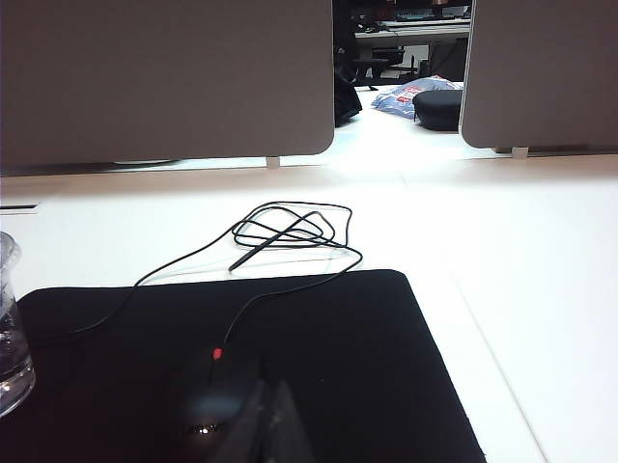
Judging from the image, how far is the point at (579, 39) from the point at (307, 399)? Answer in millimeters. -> approximately 658 mm
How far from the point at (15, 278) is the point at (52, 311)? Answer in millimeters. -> approximately 100 mm
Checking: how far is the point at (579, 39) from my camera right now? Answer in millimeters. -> approximately 644 mm
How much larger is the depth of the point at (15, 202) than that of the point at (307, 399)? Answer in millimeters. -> approximately 345 mm
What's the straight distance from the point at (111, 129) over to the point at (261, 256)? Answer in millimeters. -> approximately 388 mm
